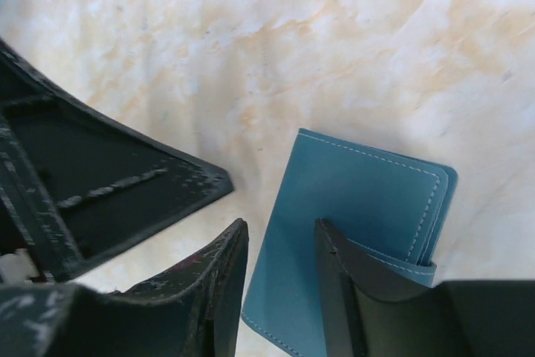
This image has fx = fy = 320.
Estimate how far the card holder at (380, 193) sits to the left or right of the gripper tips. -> Right by 42 millimetres.
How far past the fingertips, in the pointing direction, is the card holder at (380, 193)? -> 5 millimetres.
